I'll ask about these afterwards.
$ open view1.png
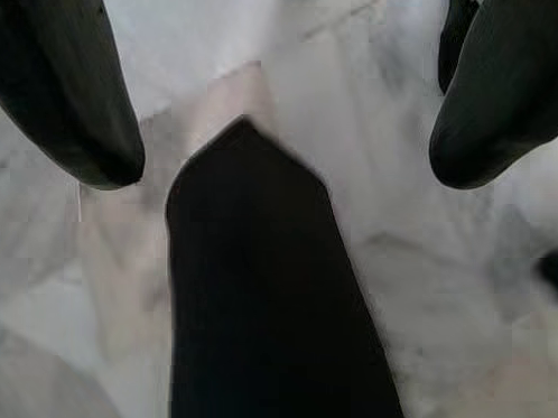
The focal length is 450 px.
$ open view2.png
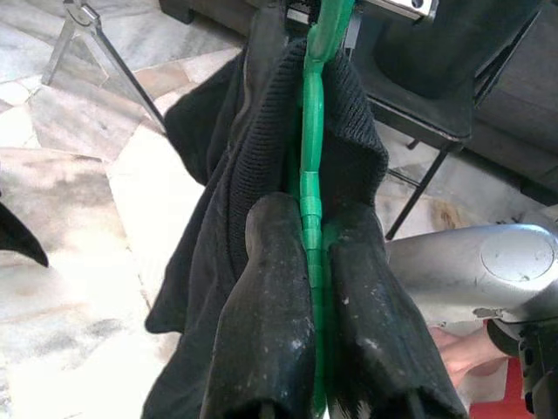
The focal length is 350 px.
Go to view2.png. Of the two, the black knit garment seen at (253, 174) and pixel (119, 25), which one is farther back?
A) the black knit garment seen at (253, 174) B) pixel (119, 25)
B)

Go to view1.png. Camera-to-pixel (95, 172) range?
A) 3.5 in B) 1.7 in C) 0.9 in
A)

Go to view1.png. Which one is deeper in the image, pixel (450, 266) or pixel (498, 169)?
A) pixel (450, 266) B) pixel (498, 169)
A)

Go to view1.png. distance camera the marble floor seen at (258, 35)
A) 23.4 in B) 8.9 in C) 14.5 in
A)

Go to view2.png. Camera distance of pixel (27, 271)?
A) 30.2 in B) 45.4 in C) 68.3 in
A)

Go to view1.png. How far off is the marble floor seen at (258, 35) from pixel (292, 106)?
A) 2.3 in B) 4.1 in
B)

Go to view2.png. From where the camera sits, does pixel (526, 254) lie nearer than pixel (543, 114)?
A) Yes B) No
A)

